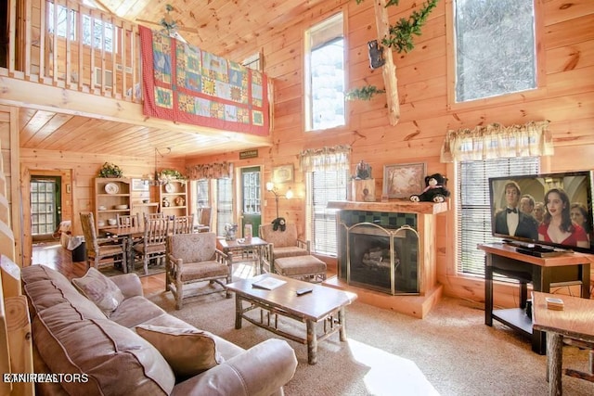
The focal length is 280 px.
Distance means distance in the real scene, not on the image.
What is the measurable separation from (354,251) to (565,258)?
2.07 meters

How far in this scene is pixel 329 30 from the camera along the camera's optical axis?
476 cm

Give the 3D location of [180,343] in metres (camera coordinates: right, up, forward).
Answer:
(-0.49, -0.61, 1.17)

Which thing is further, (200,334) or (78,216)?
(78,216)

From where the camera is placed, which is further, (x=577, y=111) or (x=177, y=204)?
(x=177, y=204)

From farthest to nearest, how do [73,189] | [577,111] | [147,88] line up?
1. [73,189]
2. [147,88]
3. [577,111]

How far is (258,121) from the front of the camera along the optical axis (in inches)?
196

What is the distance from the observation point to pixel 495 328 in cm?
273

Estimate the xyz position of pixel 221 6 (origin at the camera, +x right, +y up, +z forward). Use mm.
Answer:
(-1500, 3811, 5531)

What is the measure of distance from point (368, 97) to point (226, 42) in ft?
13.1

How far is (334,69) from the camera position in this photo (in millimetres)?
4707

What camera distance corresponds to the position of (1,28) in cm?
388

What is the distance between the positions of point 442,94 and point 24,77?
181 inches

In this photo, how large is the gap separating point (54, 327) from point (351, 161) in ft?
12.8

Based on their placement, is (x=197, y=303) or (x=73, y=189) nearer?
(x=197, y=303)

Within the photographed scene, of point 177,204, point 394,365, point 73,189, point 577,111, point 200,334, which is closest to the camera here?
point 200,334

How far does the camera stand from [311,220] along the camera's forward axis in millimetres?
5008

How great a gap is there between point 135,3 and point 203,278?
20.5ft

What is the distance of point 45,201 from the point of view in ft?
29.0

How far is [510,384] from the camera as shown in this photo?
1.96 metres

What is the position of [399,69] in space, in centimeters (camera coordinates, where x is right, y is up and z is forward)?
(143, 179, 388)

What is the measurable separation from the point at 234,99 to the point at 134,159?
4122mm

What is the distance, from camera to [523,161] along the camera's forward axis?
308 centimetres
